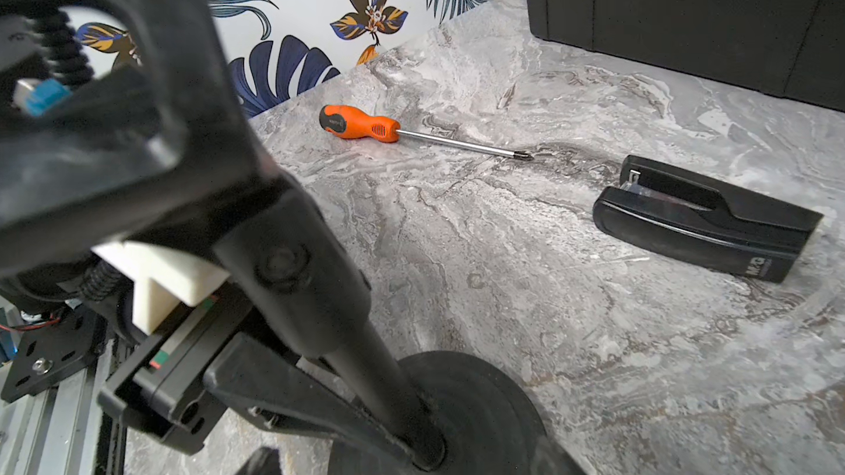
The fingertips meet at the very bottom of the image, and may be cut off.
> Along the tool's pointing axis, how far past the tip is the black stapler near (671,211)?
About 15.3 centimeters
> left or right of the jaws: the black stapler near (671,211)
Right
